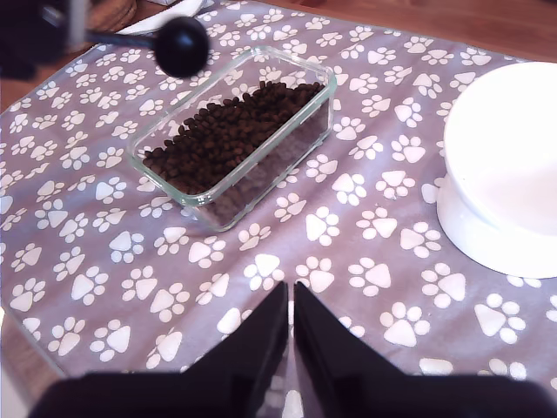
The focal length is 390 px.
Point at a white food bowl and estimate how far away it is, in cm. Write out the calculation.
Location: (498, 193)
Endpoints: (496, 70), (496, 270)
Span in pixels = 270 − 70 = 200 px
Physical span ≈ 14.2 cm
Distance from the camera = focal length × physical span ÷ span in pixels = 390 × 14.2 ÷ 200 = 27.7 cm
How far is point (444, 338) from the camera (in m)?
0.269
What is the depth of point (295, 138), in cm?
35.2
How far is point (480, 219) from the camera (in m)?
0.261
